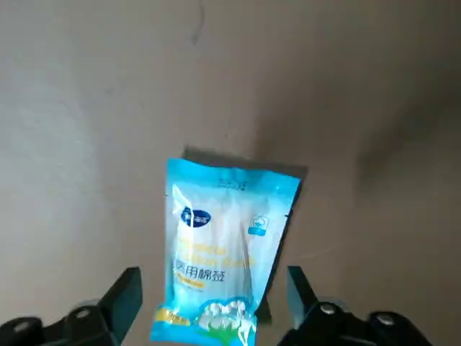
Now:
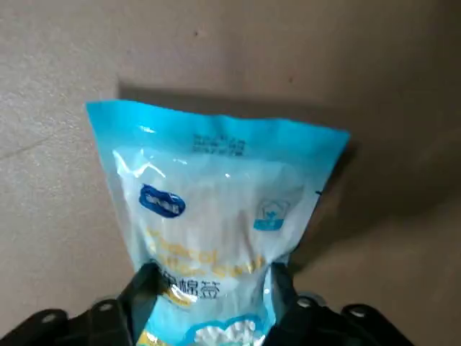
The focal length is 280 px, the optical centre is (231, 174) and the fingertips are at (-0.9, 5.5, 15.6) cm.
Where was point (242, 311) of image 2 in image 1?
[237, 293]
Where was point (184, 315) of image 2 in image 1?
[199, 294]
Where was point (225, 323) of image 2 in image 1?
[226, 301]
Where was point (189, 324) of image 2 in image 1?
[203, 300]
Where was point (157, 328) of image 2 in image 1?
[177, 305]
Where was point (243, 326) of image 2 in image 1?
[237, 305]
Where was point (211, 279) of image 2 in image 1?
[220, 268]
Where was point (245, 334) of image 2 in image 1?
[238, 311]
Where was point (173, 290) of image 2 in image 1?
[194, 277]
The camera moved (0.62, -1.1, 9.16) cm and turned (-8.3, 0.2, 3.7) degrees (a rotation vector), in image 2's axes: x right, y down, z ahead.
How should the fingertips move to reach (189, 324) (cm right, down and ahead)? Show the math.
Same point in image 1: (203, 300)
Lens distortion: small
With the camera's turn undone = (203, 300) rotated by (8.3, -0.2, -3.7) degrees = (210, 255)
Disparity in y = 255 - 324 = -69 px
Pixels from centre = 255 - 174 = 81 px
Depth = (focal length * move down - pixels from centre * move ahead) / disparity = (280 * (-1.1) - 81 * 9.16) / (-69) = (-308 - 741.96) / (-69) = -1049.96 / (-69) = 15.2 cm
Right of the camera ≈ -2.3 cm
Down from the camera ≈ 8.3 cm
From the fingertips = (right, down, depth) - fingertips = (-2.3, 8.3, 15.2) - (-0.9, 5.5, 15.6) = (-1.4, 2.8, -0.4) cm
Is that point where the fingertips would close? no
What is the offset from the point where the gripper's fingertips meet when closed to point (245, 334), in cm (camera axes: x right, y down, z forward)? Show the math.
Same point in image 1: (238, 311)
Lens distortion: small
With the camera's turn undone = (238, 311) rotated by (8.3, -0.2, -3.7) degrees = (244, 263)
Disparity in y = 263 - 334 = -71 px
Pixels from centre = 263 - 174 = 89 px
Depth = (focal length * move down - pixels from centre * move ahead) / disparity = (280 * (-1.1) - 89 * 9.16) / (-71) = (-308 - 815.24) / (-71) = -1123.24 / (-71) = 15.8 cm
Right of the camera = (x - centre x) * depth / focal length = (245 - 231) * 15.8 / 280 = 0.8 cm
Down from the camera = (y - centre y) * depth / focal length = (334 - 174) * 15.8 / 280 = 9.0 cm
From the fingertips = (right, down, depth) - fingertips = (0.8, 9.0, 15.8) - (-0.9, 5.5, 15.6) = (1.7, 3.5, 0.2) cm
Is that point where the fingertips would close? no
